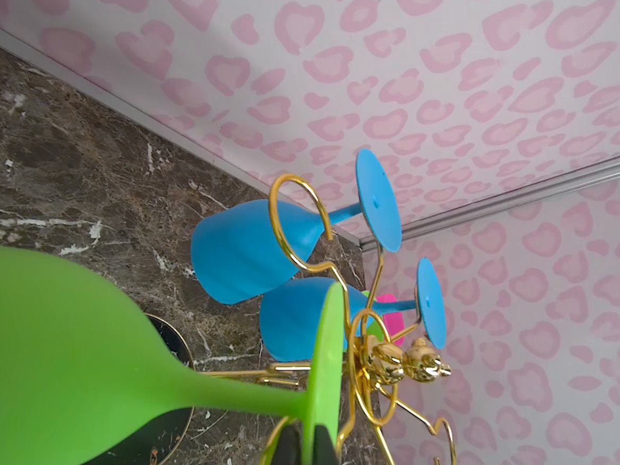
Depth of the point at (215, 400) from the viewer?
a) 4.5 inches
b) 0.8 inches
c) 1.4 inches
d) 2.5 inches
a)
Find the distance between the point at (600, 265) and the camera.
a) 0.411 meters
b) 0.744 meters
b)
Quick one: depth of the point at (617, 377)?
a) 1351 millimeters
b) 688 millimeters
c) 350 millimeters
b)
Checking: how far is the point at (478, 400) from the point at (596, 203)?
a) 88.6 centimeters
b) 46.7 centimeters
b)
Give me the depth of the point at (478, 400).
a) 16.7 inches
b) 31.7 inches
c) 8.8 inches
b)
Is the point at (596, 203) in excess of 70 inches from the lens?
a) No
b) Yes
a)
